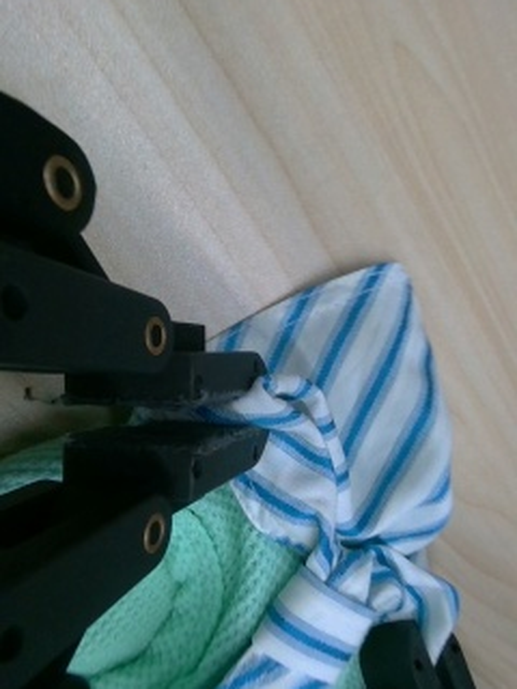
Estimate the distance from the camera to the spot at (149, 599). By my estimate, the spot at (149, 599) is 0.095 m from the camera.
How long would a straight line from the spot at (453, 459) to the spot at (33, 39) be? The spot at (33, 39) lies at a distance from the spot at (453, 459) of about 0.168 m.
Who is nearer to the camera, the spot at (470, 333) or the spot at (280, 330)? Of the spot at (470, 333) and the spot at (280, 330), the shallower in depth is the spot at (280, 330).
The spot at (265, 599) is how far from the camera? The spot at (265, 599) appears at a camera distance of 0.096 m.
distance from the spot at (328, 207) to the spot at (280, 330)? Going straight from the spot at (328, 207) to the spot at (280, 330) covers 0.044 m.
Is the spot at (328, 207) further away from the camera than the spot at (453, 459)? No.
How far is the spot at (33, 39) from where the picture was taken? The distance from the camera to the spot at (33, 39) is 0.095 m.
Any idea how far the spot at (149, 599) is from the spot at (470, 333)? The distance separating the spot at (149, 599) and the spot at (470, 333) is roughly 0.128 m.
